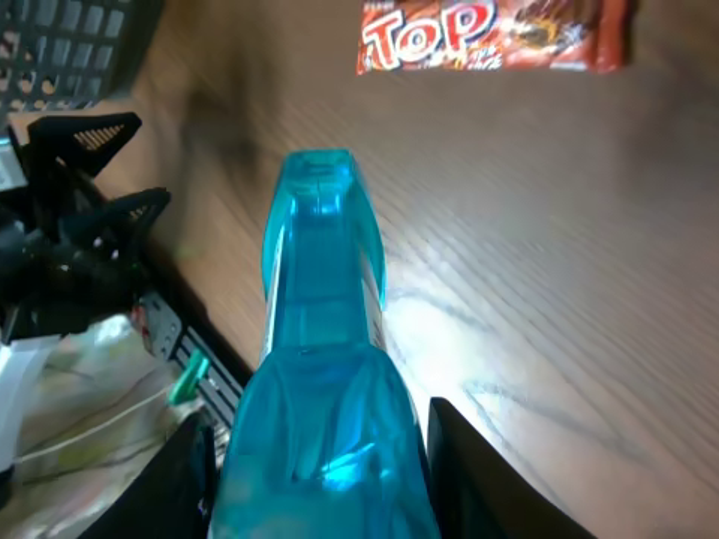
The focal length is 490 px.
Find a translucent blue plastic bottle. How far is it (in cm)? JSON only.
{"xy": [321, 479], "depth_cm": 7.4}
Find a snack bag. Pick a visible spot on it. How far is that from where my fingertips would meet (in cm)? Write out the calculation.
Where the fingertips would meet: pixel (304, 445), depth ~ 9.5 cm
Snack bag: pixel (421, 35), depth ~ 31.7 cm
Forward = object depth - fingertip depth = 31.7 - 9.5 = 22.2 cm
Right of the fingertips ~ 7.6 cm
Down from the fingertips ~ -18.7 cm
Total distance = sqrt(forward**2 + right**2 + down**2) = sqrt(22.2**2 + 7.6**2 + (-18.7)**2) = 30.0 cm
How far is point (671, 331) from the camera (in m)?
0.276
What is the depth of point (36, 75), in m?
0.449
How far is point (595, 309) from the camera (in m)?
0.298
